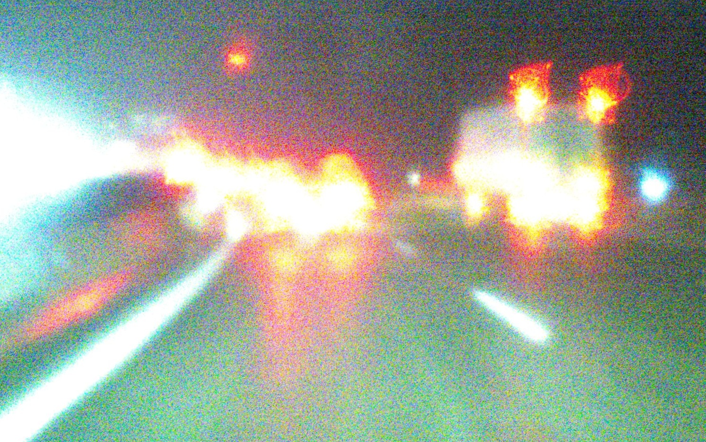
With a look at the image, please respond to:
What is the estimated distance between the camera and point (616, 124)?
49.8 m

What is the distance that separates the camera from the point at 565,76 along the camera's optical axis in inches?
1955

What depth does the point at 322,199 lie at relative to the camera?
34392 millimetres

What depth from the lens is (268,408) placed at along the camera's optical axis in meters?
10.5

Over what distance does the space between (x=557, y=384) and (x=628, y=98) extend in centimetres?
3880

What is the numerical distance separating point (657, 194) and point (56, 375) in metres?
51.5

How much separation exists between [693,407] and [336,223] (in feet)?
78.6

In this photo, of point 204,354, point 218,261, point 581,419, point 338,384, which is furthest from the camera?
point 218,261

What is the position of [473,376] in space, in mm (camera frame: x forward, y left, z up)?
(12180, -911, -1162)

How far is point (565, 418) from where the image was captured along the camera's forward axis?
10.4m

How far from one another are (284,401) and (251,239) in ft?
76.4

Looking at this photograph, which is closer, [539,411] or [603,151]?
[539,411]

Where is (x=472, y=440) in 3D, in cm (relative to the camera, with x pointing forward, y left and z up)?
(924, -68, -124)

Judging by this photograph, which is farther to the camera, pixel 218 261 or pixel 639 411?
pixel 218 261

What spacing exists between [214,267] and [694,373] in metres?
14.5

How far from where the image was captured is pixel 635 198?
4980 cm

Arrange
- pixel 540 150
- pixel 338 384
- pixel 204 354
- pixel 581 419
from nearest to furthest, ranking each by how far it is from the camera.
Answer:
pixel 581 419
pixel 338 384
pixel 204 354
pixel 540 150

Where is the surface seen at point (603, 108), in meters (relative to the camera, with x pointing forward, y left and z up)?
(49.86, -7.74, 3.45)

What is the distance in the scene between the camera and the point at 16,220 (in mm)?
18559

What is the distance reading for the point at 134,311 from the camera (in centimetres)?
1781

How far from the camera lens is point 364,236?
34522mm

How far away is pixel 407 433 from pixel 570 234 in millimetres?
40596

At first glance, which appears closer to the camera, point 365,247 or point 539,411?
point 539,411
